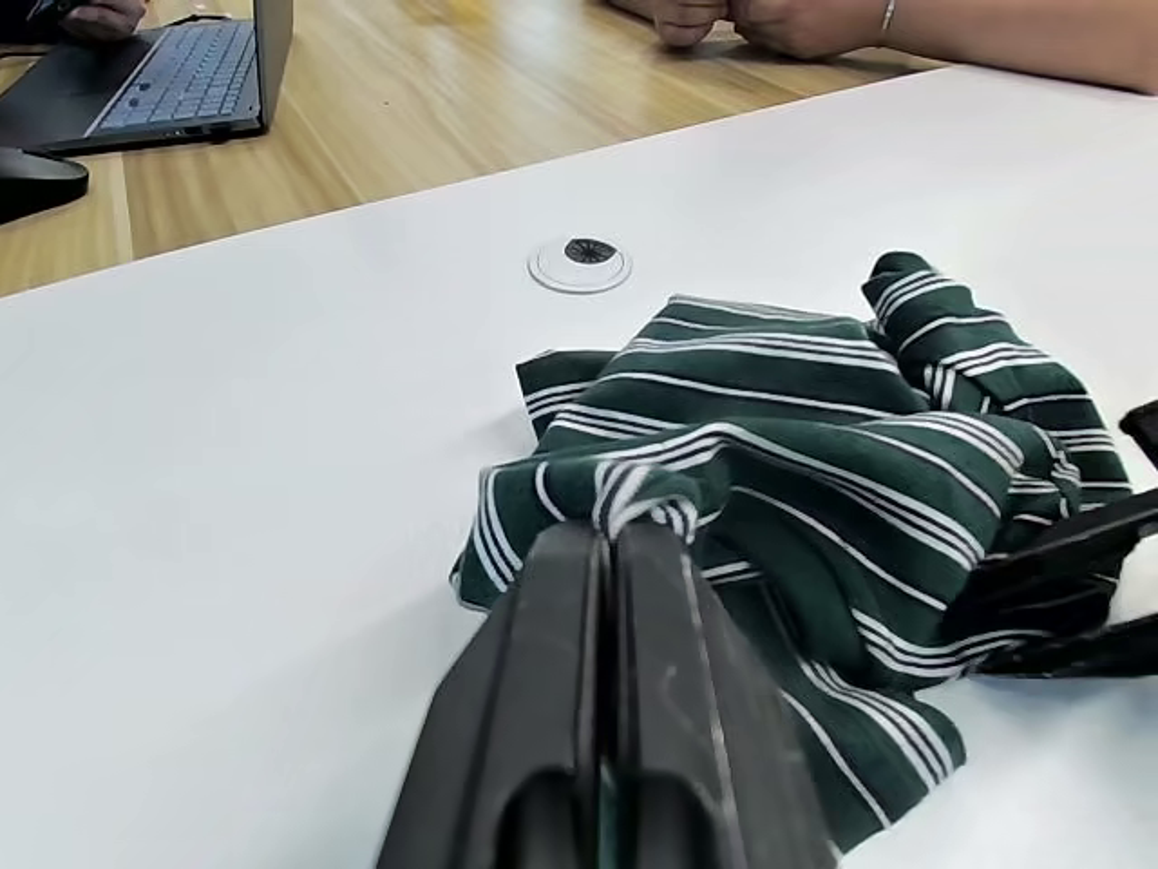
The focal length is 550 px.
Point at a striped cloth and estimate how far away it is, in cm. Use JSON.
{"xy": [838, 462], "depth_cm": 13.3}
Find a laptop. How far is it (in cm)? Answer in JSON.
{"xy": [199, 80], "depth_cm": 45.4}
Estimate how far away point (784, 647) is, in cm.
14.0
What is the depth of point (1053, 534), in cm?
14.7
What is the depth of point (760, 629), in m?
0.140
